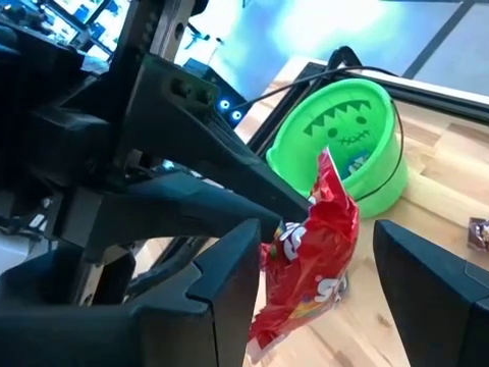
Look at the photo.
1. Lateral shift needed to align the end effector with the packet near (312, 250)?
left: 5 mm
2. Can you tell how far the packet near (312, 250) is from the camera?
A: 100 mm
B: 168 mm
A: 100 mm
